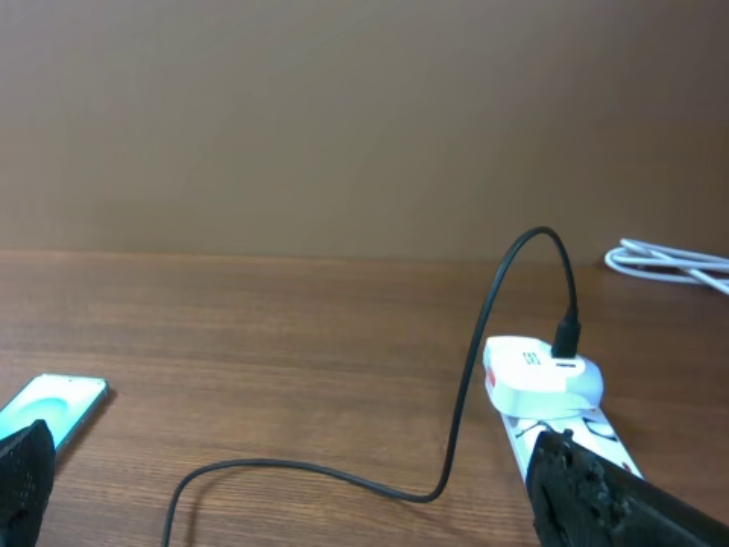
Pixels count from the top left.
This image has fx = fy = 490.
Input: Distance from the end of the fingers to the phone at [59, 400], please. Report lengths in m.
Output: Looks like 0.343 m.
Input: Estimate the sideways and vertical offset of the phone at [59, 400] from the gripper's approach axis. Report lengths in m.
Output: The gripper should go 0.182 m to the left and 0.177 m down.
